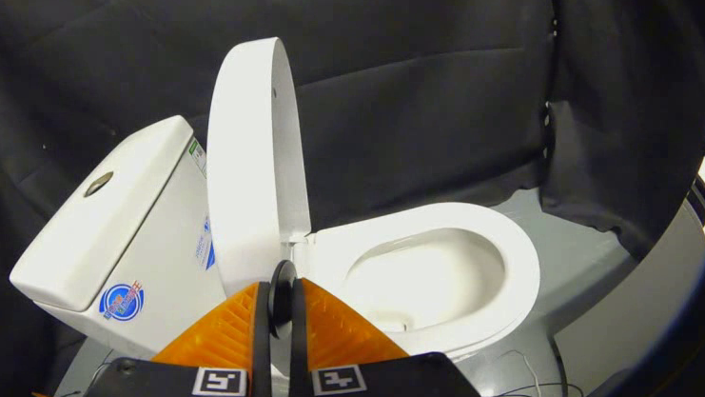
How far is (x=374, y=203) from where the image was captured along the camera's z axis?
3.475ft

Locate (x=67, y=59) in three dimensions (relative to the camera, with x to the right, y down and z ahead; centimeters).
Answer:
(-70.2, -38.3, 43.2)

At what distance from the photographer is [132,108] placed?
1.974 feet

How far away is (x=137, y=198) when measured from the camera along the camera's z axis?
28.6cm

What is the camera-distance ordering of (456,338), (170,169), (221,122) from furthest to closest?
(456,338) → (170,169) → (221,122)

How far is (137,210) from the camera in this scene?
282mm

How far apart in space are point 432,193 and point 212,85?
838 mm

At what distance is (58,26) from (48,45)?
7.1cm

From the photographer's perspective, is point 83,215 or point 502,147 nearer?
point 83,215

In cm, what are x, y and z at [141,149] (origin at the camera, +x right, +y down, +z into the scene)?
(-28.8, -7.0, 34.5)

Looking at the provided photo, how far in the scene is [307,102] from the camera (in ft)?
2.384

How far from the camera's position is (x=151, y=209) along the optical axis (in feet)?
1.011

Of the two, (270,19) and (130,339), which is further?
(270,19)

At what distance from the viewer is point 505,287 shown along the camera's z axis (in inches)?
17.92

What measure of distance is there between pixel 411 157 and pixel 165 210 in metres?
0.762

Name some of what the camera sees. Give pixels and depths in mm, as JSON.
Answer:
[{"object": "tank", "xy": [110, 217], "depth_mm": 239}, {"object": "cloth wall", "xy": [405, 46], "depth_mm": 676}, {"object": "toilet lid", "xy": [255, 165], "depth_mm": 140}]

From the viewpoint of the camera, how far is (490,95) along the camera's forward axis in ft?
2.792

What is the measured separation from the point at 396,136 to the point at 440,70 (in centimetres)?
25.3
